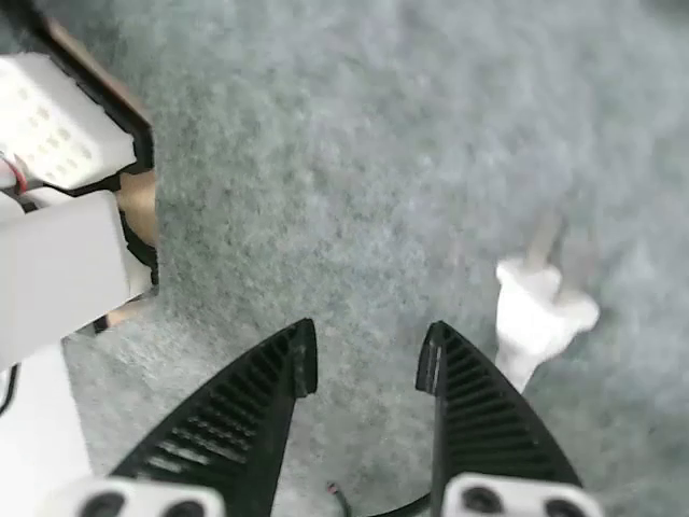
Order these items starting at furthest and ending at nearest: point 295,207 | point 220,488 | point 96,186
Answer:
point 96,186, point 295,207, point 220,488

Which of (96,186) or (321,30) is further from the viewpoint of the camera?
(96,186)

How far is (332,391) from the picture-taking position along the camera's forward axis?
180 millimetres

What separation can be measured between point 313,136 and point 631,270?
0.298 ft

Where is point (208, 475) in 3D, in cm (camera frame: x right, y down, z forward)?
(-2.4, 3.6, 8.1)

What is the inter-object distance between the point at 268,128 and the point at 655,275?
0.111 metres

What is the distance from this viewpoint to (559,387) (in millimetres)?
138

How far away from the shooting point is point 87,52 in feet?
0.557

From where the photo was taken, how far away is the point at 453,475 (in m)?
0.079

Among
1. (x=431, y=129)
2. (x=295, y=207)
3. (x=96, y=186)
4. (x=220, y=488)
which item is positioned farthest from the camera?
(x=96, y=186)

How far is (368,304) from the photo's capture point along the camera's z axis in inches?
6.16

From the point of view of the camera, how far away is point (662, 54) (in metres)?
0.099

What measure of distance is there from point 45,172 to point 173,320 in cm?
7.4

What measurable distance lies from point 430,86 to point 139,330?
6.65 inches

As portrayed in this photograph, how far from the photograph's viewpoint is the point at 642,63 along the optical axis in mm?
101

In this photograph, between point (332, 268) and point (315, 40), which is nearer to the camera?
point (315, 40)

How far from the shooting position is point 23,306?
148 mm

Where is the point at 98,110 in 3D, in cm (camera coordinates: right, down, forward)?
(-9.0, -5.3, 17.3)

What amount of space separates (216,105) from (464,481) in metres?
0.129

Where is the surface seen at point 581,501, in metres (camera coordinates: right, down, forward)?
(0.033, 0.035, 0.070)

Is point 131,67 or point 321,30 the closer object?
point 321,30

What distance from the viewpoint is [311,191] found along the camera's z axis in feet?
0.490

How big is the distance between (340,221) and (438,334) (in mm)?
51
